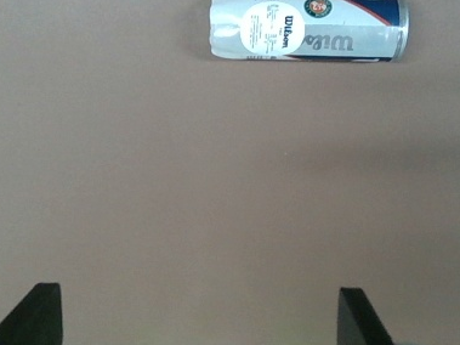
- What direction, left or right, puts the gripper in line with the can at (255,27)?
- right
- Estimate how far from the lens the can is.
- 51.1 cm
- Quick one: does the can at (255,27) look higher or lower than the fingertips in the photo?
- higher
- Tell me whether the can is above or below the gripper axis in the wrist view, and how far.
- 15.0 cm up
